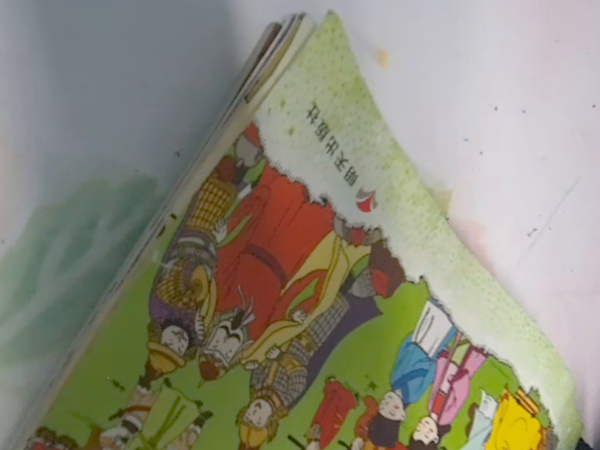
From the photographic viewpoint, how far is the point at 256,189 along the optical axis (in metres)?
0.12

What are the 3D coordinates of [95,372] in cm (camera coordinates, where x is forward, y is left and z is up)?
(9.4, 4.0, -2.6)

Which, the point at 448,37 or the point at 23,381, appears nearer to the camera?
the point at 23,381

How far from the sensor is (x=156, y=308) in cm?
10.2

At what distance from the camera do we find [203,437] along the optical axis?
10.7 cm

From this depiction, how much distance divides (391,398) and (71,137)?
105 mm

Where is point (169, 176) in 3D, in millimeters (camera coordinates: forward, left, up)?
(108, 28, 9)

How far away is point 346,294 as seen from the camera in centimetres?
13.7

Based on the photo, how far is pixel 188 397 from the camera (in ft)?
0.34

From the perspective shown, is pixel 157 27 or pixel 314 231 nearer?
pixel 157 27

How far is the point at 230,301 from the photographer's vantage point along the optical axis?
11.3 cm

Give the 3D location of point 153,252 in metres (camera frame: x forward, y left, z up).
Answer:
(0.102, 0.030, -0.006)

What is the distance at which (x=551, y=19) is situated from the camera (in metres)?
0.21

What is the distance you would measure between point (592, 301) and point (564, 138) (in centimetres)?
6.5

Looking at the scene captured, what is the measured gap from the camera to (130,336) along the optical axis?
9.8cm

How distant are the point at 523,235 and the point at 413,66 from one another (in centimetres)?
7.4

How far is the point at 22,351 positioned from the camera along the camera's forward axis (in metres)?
0.09

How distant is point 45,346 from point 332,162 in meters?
0.08

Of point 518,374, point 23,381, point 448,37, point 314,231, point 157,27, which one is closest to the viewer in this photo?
point 23,381

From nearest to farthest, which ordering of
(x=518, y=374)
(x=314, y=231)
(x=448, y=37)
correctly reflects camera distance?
1. (x=314, y=231)
2. (x=448, y=37)
3. (x=518, y=374)

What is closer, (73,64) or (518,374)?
(73,64)

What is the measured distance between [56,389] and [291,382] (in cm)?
5.5
